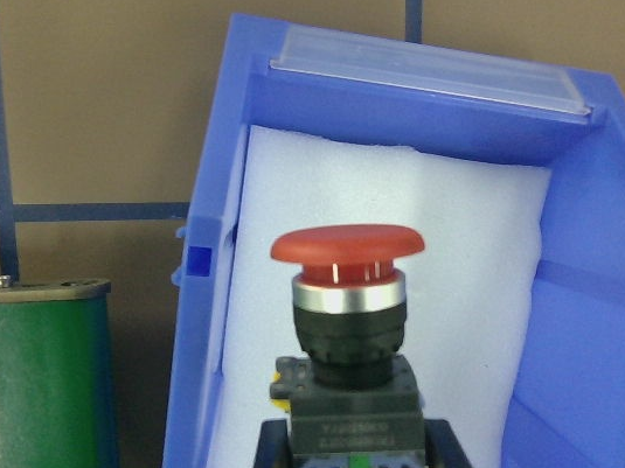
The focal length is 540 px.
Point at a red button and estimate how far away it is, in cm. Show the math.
Location: (344, 255)
Opposite edges: (271, 255), (408, 255)
Size in pixels = 408 - 271 = 137 px
Physical size ~ 3.4 cm
Depth = focal length * physical size / size in pixels = 540 * 3.4 / 137 = 13.4 cm
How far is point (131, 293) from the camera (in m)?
0.32
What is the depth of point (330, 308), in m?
0.13
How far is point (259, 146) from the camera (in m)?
0.29
